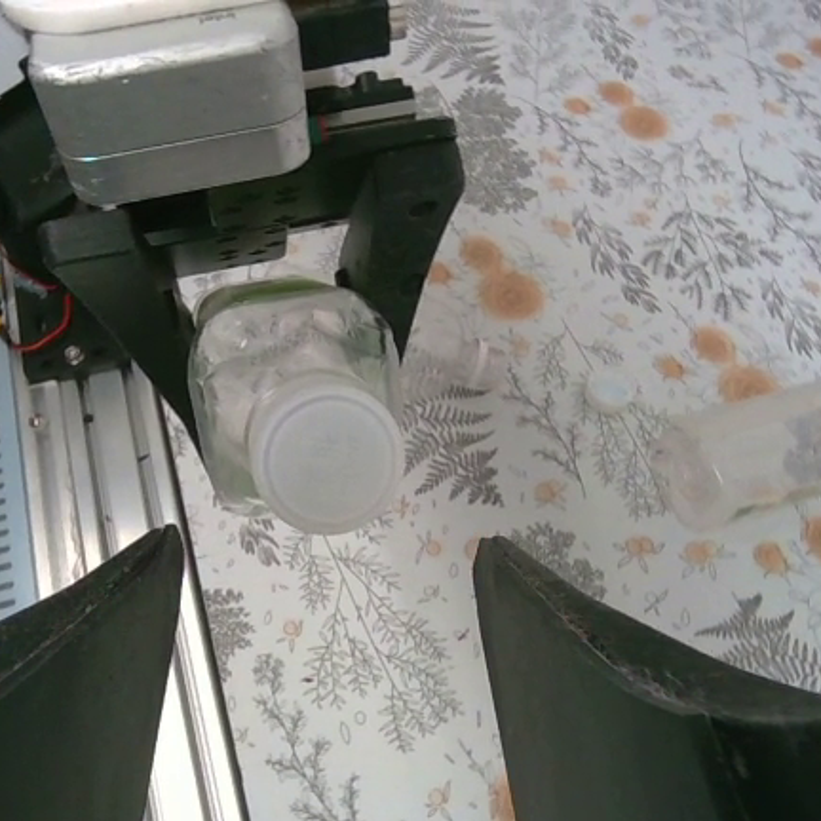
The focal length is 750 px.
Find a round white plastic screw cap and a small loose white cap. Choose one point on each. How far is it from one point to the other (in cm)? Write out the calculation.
Round white plastic screw cap: at (325, 451), depth ≈ 15.3 cm
Small loose white cap: at (610, 388), depth ≈ 48.8 cm
Offset in the image plane ≈ 18.7 cm
Depth offset = 48.8 - 15.3 = 33.5 cm
Distance = √(offset in the image plane² + depth offset²) = √(18.7² + 33.5²) = 38.4 cm
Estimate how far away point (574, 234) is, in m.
0.560
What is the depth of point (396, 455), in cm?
15.6
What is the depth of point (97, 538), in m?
0.453
